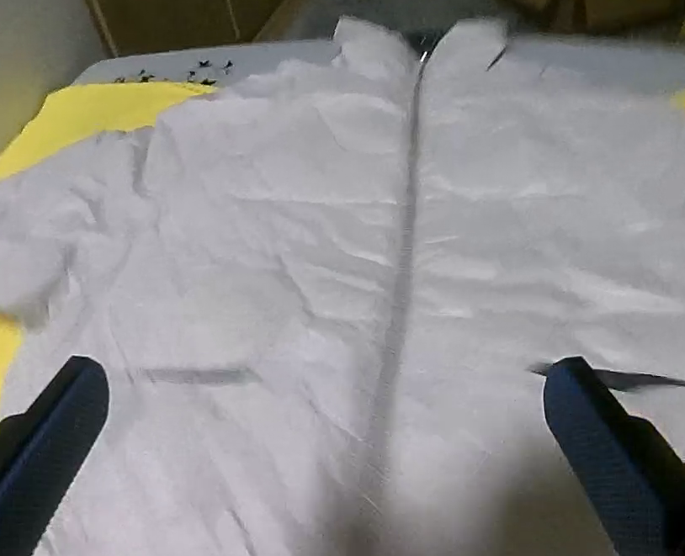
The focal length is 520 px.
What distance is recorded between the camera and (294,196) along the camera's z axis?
0.422 meters

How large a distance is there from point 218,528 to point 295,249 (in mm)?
208

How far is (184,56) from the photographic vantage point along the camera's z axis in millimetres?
683

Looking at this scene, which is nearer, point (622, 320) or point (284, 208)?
point (622, 320)

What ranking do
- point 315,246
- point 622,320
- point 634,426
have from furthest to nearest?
point 315,246, point 622,320, point 634,426

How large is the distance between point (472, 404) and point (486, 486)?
0.049 meters

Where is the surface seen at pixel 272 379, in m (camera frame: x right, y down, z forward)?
(-0.043, 0.064, 0.315)

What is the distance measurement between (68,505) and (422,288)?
0.913 feet

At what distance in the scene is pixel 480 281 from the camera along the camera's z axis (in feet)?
1.102

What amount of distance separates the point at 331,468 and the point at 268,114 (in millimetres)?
350

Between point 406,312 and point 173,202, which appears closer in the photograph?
point 406,312

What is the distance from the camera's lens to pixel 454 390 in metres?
0.284

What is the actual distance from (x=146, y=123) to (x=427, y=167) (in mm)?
359

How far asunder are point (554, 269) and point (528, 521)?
6.69 inches

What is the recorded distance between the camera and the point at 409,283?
34.9 centimetres

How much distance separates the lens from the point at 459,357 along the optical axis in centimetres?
29.7

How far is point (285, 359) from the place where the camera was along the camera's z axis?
0.323 metres

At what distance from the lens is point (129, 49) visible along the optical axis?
0.905 m

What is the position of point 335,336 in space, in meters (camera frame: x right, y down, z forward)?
(-0.005, 0.037, 0.326)

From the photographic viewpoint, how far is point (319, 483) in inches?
10.48

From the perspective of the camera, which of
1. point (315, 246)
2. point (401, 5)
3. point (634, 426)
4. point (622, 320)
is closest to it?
point (634, 426)

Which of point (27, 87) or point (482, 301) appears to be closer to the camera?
point (482, 301)

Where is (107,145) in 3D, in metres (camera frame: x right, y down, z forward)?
(-0.253, -0.137, 0.500)
